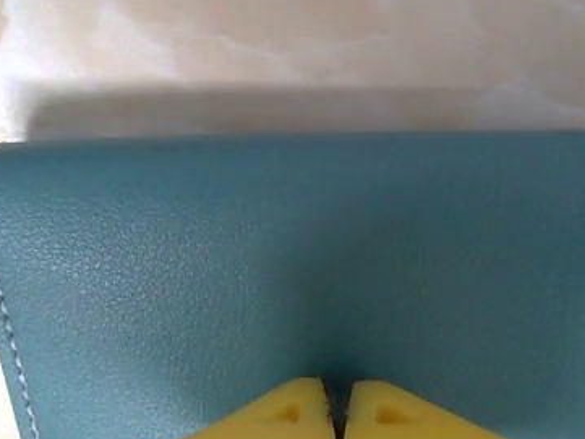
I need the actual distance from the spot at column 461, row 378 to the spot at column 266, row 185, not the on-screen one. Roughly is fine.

40 mm

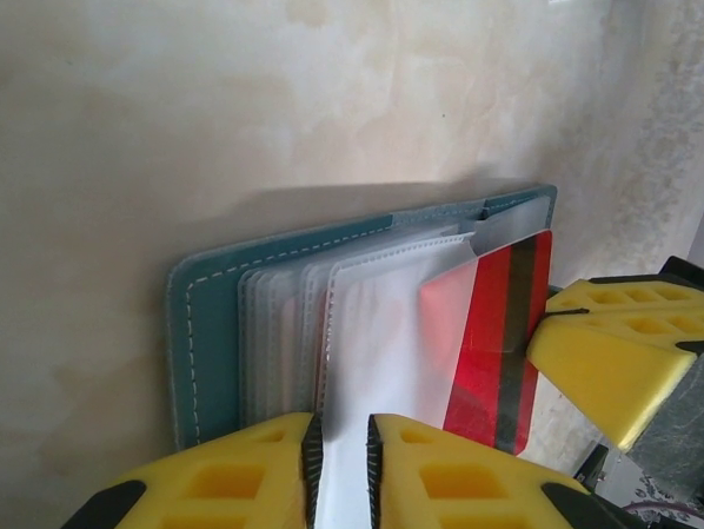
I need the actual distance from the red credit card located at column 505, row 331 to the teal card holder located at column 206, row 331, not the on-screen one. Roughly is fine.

92 mm

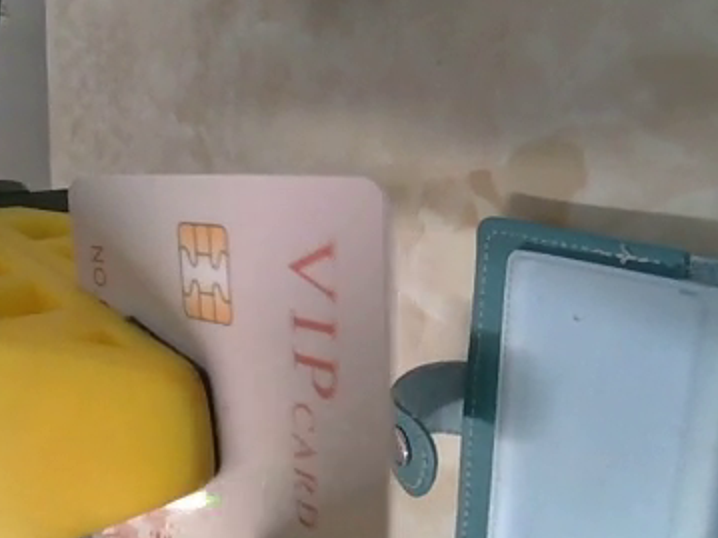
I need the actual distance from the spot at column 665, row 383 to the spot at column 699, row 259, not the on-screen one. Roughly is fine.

26 mm

